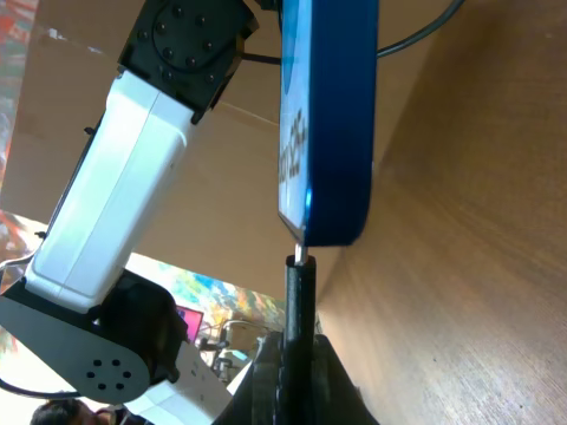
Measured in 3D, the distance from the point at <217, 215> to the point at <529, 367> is 27.2 in.
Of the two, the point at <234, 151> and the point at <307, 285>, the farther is the point at <234, 151>.
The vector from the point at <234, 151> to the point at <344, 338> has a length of 18.0 in.
